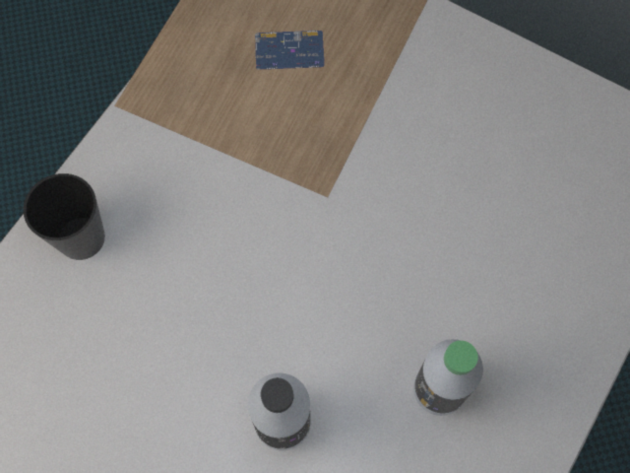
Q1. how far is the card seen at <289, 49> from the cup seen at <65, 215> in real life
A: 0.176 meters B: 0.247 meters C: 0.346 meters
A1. C

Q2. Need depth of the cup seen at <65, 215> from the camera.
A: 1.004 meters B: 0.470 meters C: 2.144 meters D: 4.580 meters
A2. A

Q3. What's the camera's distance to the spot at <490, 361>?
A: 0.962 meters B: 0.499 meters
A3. A

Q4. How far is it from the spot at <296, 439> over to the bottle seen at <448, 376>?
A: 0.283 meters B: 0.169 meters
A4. B

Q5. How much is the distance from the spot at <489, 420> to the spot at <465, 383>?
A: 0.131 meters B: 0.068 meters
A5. A

